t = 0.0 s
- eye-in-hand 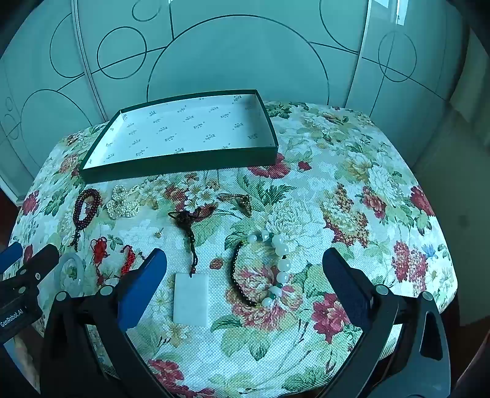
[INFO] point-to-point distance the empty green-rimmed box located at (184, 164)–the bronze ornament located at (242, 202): 10 centimetres.
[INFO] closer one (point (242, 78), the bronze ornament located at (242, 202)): The bronze ornament located at (242, 202).
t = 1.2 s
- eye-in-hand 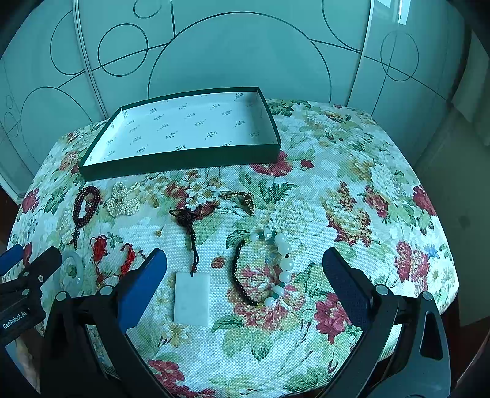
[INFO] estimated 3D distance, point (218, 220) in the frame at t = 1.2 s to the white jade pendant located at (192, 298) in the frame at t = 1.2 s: 9 centimetres.
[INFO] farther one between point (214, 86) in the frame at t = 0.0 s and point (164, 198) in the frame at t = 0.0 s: Point (214, 86) in the frame at t = 0.0 s.
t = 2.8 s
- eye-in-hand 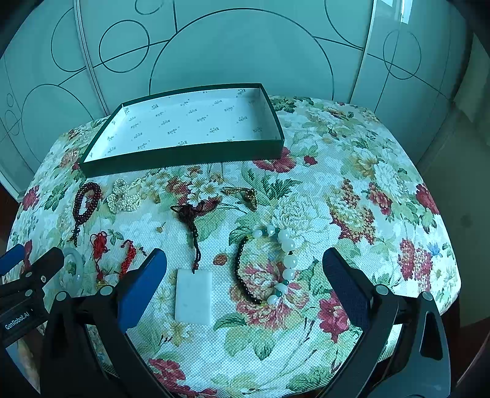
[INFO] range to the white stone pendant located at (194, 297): 15 centimetres.
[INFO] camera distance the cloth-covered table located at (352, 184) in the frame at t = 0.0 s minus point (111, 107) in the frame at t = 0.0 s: -14 centimetres.
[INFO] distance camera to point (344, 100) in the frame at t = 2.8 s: 44 centimetres.
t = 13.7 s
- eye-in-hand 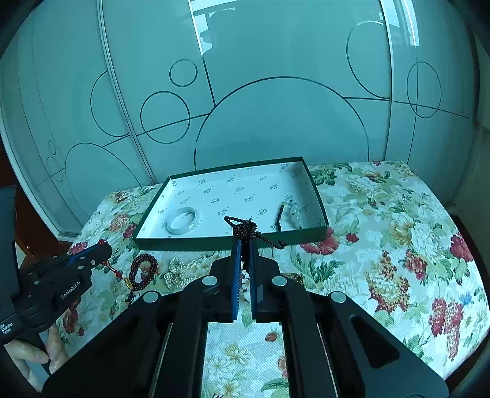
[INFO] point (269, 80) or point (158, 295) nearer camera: Point (158, 295).
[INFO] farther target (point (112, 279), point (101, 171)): Point (101, 171).
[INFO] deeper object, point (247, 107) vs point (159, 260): Point (247, 107).
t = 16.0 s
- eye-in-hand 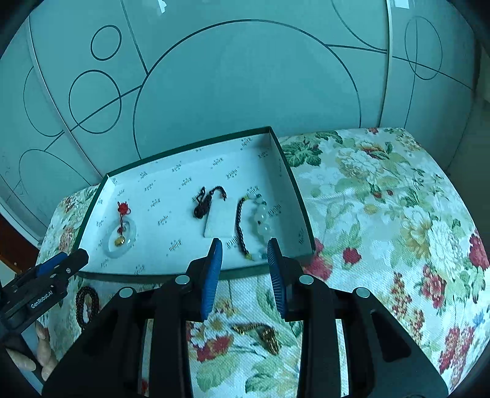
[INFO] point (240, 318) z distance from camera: 15 centimetres.
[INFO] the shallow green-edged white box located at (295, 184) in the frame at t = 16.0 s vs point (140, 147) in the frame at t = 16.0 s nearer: The shallow green-edged white box located at (295, 184) in the frame at t = 16.0 s.
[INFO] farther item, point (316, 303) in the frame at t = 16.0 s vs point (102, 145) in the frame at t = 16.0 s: Point (102, 145) in the frame at t = 16.0 s.
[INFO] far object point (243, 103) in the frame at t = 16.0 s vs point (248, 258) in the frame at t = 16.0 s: Point (243, 103) in the frame at t = 16.0 s.
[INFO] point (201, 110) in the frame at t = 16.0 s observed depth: 31 centimetres.
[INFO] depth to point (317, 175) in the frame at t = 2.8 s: 25 centimetres.
